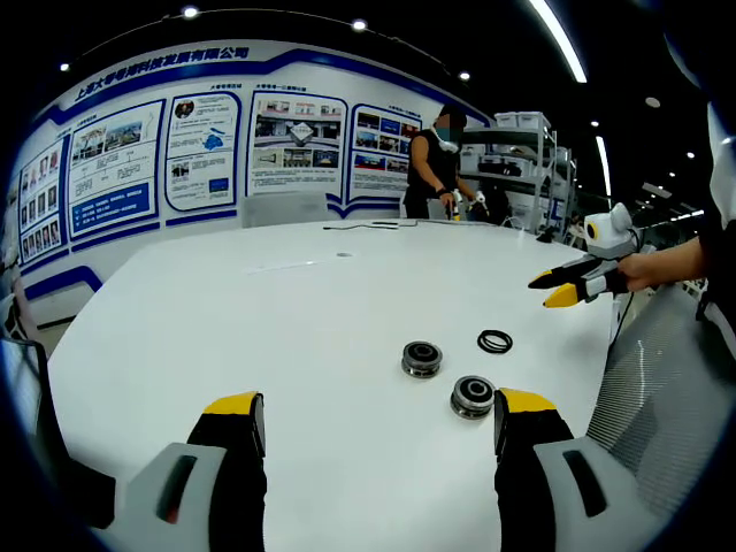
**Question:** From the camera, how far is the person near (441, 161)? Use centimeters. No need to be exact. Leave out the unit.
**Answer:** 148

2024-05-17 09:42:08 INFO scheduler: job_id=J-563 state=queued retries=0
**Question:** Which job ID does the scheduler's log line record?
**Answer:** The log line records job ID J-563.

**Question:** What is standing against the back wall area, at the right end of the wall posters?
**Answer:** metal storage shelves

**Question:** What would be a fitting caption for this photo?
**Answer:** A yellow-tipped gripper reaches over a white table with small metal wheels and black rings, while others work nearby with similar grippers.

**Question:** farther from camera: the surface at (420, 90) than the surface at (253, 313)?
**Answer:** Yes.

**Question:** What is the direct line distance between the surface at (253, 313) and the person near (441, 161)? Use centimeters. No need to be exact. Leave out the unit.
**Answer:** 158

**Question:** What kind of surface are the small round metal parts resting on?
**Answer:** They are resting on a smooth white tabletop.

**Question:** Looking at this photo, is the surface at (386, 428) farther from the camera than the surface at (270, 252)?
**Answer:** No.

